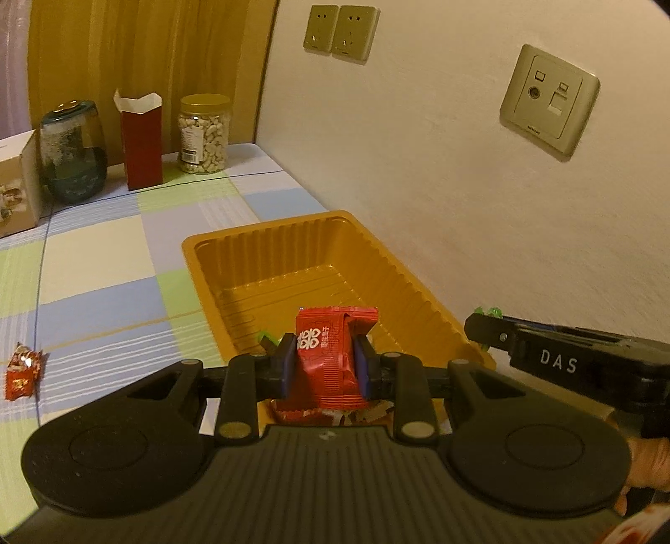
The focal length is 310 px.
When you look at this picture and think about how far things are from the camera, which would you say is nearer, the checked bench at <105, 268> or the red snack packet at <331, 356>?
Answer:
the red snack packet
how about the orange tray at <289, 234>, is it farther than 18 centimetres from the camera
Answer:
yes
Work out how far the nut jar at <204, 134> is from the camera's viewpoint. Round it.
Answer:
approx. 20 inches
